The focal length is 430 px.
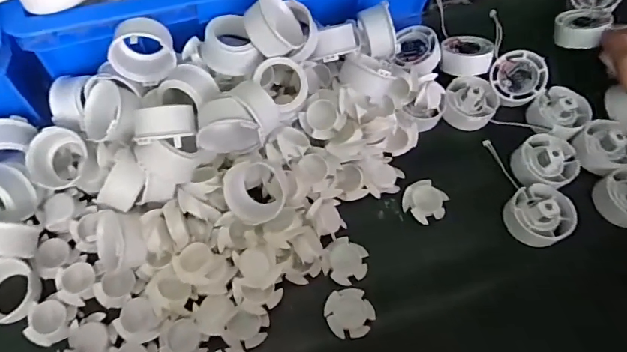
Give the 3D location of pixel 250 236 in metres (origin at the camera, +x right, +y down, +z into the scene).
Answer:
(-0.053, 0.051, 0.360)

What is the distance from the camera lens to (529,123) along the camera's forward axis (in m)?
0.481

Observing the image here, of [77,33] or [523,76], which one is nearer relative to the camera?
[77,33]

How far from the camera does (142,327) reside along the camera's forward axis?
0.336 metres

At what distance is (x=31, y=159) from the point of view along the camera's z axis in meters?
0.360

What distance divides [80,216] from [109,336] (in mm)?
108

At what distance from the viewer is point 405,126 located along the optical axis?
0.430 metres

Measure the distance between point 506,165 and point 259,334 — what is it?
29.7 centimetres

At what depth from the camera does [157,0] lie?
37.2 cm

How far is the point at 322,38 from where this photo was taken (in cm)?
40.2

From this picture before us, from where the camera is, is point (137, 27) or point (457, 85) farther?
point (457, 85)

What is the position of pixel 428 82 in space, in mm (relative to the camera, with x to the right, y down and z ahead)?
(113, -92, 438)

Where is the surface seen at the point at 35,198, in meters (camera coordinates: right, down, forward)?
(-0.241, 0.020, 0.357)

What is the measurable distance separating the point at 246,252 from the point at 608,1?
505 mm

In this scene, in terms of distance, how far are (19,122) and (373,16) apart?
33.9 cm

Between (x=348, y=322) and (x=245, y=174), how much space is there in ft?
0.511

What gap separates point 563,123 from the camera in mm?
463

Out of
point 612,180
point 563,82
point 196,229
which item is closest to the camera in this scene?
point 196,229

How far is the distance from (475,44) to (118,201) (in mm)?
396

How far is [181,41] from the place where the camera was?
0.381 m

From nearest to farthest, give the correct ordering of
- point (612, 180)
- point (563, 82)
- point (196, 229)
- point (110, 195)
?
point (110, 195) → point (196, 229) → point (612, 180) → point (563, 82)

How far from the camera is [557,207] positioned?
40.6cm

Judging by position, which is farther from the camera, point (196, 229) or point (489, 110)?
point (489, 110)
